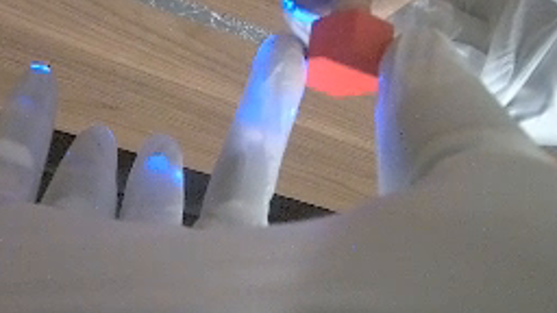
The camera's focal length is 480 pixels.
Say the depth of point (351, 170).
=> About 60.2 centimeters from the camera.
How far is it from point (351, 170) over to point (262, 7)?
=> That's roughly 27.3 centimeters.
Quick one: depth of point (46, 44)?
=> The depth is 41.2 centimeters.
Is point (342, 103) further away from the camera than point (262, 7)?
=> Yes.
How far apart, point to point, are point (342, 103) and point (116, 88)?
=> Looks like 22.0 centimeters.
How far is point (116, 88) from me, looking through this camera?
=> 46.8 centimeters from the camera.
